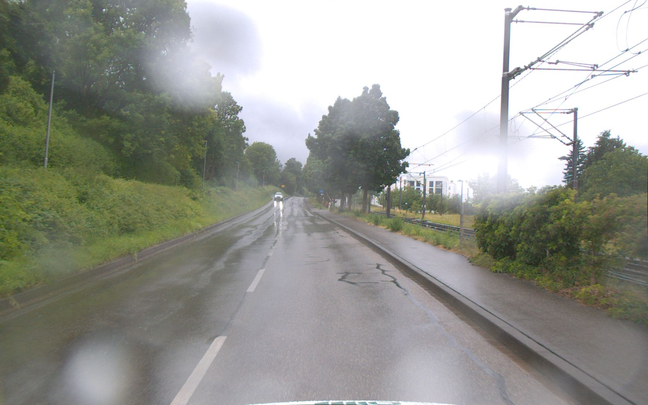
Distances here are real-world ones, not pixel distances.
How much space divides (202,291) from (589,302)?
236 inches

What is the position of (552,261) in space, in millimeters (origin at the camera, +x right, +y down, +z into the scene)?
(3968, 1055, 9691)

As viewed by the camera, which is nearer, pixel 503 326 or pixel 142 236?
pixel 503 326

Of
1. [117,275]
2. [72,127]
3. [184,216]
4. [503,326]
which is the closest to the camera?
[503,326]

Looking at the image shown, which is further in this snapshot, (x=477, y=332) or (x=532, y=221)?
(x=532, y=221)

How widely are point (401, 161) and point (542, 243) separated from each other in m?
34.3

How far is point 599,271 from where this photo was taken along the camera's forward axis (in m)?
8.20

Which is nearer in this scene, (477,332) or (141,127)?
(477,332)

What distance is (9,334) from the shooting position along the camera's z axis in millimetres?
7791

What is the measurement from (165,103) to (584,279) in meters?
34.2

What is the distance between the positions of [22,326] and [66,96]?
3450 centimetres

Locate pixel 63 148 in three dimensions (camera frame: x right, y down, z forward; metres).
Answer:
(-13.81, -2.52, 28.38)

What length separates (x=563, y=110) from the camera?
96.9 feet

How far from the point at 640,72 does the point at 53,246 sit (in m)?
16.5

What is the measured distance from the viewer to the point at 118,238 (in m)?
14.6

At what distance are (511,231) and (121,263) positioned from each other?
8.51m

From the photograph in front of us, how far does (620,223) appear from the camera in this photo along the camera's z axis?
24.8 feet

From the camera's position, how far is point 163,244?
16.9m

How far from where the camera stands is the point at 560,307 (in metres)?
7.28

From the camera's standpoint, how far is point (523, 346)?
223 inches

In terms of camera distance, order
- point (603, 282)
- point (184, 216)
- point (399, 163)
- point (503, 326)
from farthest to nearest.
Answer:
point (399, 163) > point (184, 216) > point (603, 282) > point (503, 326)

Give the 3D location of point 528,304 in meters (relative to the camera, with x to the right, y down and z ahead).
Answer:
(2.72, 1.37, 7.47)

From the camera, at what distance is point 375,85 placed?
44.0m
